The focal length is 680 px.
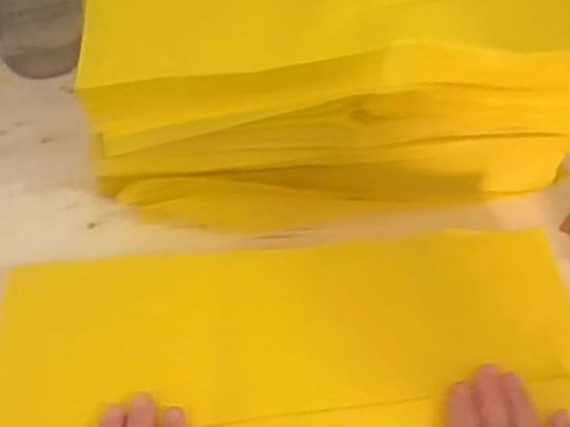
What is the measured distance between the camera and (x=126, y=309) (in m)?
0.41

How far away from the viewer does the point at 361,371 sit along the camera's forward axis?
0.41 meters

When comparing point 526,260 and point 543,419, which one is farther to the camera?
point 526,260

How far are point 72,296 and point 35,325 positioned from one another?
0.088 ft

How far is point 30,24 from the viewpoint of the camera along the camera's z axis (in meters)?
0.62

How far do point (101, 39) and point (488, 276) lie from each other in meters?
0.29

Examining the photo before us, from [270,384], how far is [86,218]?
0.706 ft

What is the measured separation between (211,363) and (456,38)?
0.846ft

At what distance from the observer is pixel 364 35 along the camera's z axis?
0.45m

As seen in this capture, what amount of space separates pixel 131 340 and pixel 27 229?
0.533 ft

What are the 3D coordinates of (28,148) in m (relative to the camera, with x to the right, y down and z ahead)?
(-0.209, -0.051, 0.571)

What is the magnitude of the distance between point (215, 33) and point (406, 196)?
0.19 m

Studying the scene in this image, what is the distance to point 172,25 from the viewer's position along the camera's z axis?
46.2cm

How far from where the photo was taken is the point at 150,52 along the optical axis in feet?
1.46

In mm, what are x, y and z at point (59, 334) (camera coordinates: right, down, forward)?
(-133, 73, 401)

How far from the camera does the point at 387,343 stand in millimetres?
425

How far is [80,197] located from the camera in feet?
1.77

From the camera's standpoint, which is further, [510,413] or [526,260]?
[526,260]

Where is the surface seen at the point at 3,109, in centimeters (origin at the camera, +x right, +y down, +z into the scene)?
(-24.4, -8.8, 61.3)

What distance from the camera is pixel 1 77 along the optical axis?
62.8 centimetres
